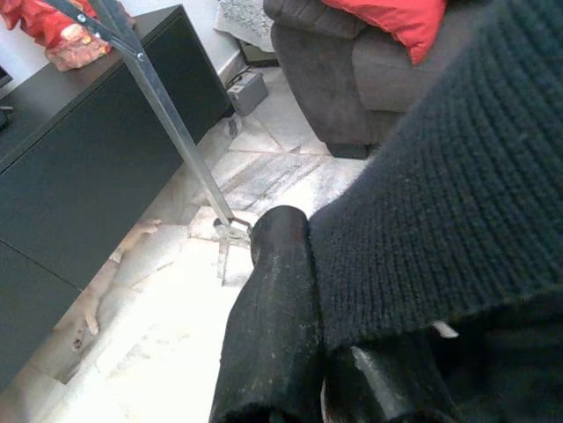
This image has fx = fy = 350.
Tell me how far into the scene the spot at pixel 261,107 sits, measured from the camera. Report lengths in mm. 1439 mm.
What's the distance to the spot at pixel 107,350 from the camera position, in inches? 37.6 in.
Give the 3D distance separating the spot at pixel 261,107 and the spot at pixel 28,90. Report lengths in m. 0.786 m.
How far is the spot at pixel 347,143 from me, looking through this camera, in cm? 102.0 cm.
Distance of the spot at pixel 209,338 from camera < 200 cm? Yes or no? Yes.
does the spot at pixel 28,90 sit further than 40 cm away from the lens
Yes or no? Yes.
